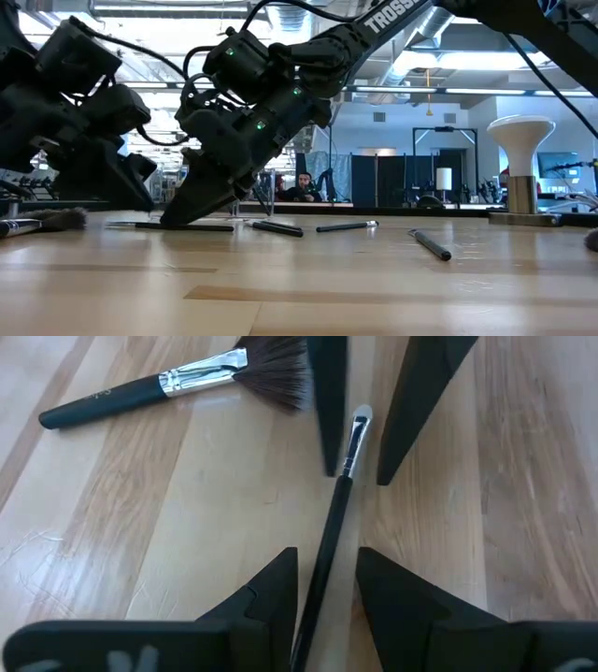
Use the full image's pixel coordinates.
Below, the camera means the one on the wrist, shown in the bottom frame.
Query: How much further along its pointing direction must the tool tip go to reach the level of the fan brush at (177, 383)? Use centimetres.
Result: 4.1
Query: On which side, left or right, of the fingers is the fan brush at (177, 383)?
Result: left
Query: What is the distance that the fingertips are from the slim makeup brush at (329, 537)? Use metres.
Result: 0.015
